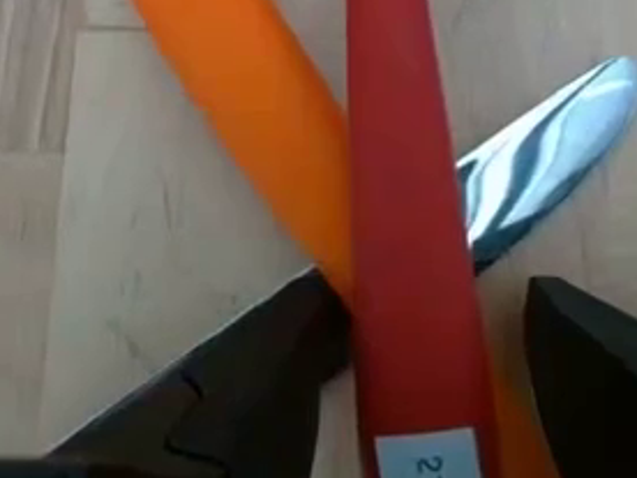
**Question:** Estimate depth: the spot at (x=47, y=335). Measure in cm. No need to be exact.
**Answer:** 12 cm.

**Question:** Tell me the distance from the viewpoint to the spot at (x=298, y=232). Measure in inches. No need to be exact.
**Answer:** 4 in.

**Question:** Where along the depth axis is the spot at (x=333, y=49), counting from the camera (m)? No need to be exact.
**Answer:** 0.12 m.

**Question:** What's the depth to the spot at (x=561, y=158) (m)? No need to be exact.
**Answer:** 0.11 m.

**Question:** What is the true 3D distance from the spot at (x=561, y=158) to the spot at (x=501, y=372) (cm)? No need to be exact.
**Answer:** 3 cm.

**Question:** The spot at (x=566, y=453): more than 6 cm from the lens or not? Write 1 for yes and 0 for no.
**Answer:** 1

